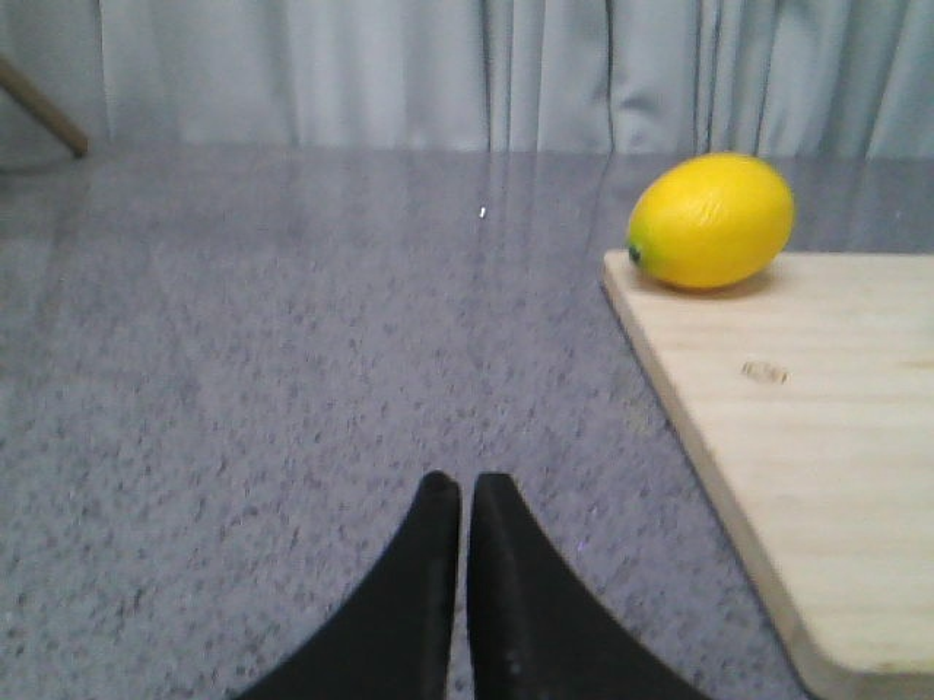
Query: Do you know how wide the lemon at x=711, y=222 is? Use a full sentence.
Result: Measured across, the lemon at x=711, y=222 comes to 3.1 in.
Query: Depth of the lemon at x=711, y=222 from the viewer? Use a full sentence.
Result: The range from the camera to the lemon at x=711, y=222 is 13.2 in.
